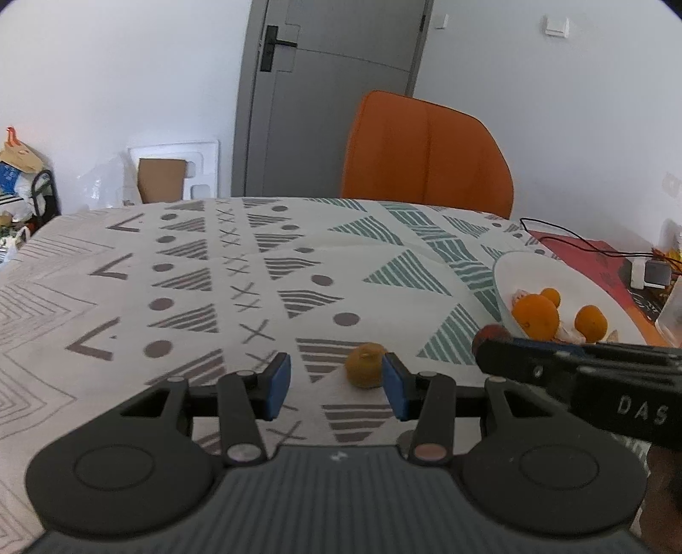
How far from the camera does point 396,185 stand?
0.645 meters

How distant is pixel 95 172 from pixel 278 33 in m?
1.018

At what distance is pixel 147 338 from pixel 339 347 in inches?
4.90

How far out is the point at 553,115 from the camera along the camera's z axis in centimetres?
73.9

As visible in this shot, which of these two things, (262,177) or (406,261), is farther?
(262,177)

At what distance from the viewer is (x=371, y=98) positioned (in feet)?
1.885

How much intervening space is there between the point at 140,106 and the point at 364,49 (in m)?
1.099

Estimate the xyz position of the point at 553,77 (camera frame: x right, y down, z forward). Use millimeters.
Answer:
(710, -682, 690)

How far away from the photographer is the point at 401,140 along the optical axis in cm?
62.3

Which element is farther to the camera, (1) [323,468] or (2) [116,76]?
(2) [116,76]

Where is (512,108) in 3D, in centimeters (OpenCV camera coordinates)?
(63.5, -64.0, 89.7)

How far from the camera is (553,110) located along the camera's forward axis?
0.735 m

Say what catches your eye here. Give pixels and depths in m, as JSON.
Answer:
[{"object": "patterned tablecloth", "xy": [179, 273], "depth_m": 0.232}, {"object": "small yellow-brown fruit", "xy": [365, 365], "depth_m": 0.172}]

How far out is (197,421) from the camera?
5.51 inches

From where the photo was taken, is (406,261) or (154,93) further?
(154,93)

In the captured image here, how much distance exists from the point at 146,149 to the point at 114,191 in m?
0.267

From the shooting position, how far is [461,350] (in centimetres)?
21.5

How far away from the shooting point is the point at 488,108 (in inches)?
39.55
